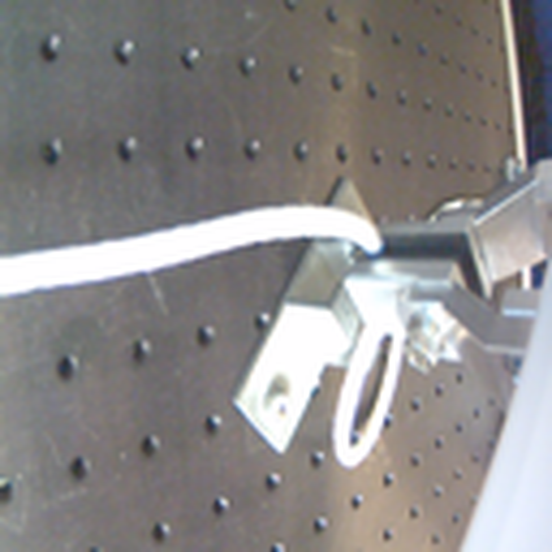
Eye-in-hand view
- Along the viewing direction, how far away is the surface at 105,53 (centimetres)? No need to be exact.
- 13 cm
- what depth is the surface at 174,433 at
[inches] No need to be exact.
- 6 in
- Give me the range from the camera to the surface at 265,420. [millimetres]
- 159 mm
